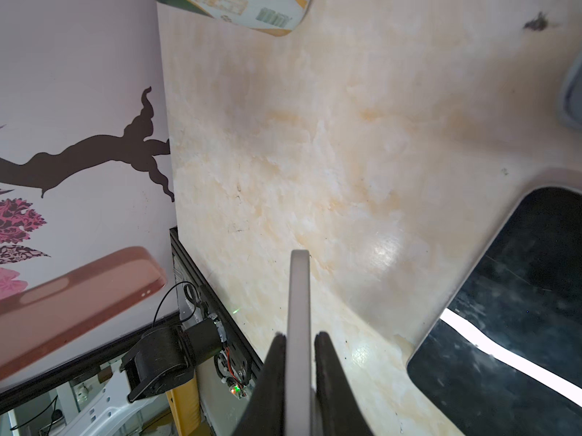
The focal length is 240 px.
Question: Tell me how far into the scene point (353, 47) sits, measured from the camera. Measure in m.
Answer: I'd say 0.162 meters.

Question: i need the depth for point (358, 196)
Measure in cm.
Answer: 18.6 centimeters or so.

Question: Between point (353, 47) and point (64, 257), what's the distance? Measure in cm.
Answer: About 69.6 centimeters, straight-line.

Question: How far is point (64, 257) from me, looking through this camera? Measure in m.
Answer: 0.562 meters from the camera.

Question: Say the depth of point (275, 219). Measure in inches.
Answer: I'd estimate 11.1 inches.

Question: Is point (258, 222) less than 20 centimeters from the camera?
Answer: no

